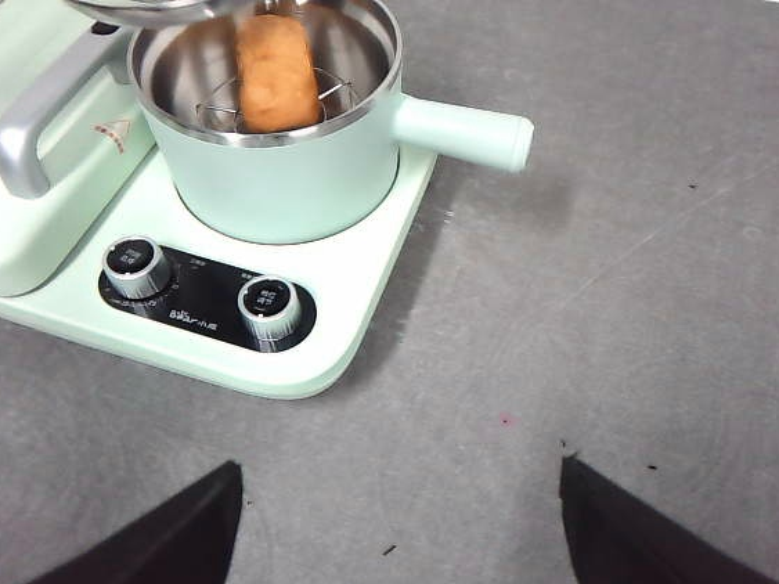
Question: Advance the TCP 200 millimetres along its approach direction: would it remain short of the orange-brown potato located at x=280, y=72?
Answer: Yes.

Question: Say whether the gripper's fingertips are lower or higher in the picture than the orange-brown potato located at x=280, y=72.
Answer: Lower.

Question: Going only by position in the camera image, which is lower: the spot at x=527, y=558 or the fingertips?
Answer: The spot at x=527, y=558.

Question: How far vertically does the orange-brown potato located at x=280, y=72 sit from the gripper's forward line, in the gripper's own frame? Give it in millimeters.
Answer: 80 millimetres up.

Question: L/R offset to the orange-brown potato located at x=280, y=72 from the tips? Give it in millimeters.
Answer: 68 millimetres to the left.

